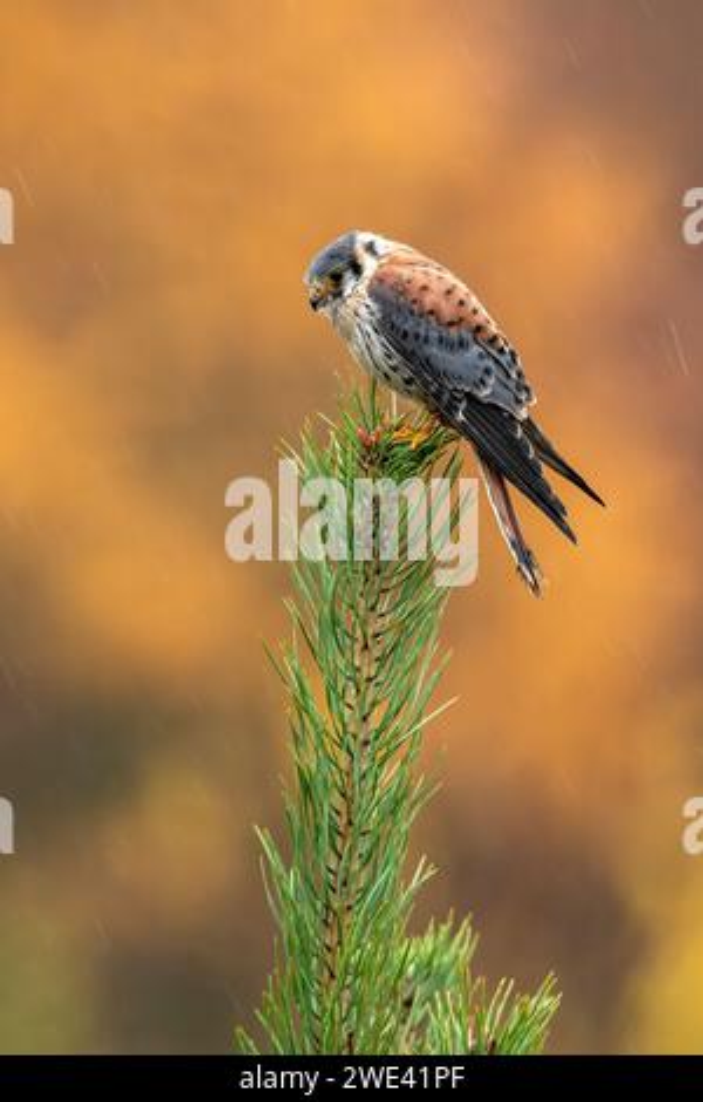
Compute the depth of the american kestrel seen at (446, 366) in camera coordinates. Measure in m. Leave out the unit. 1.150
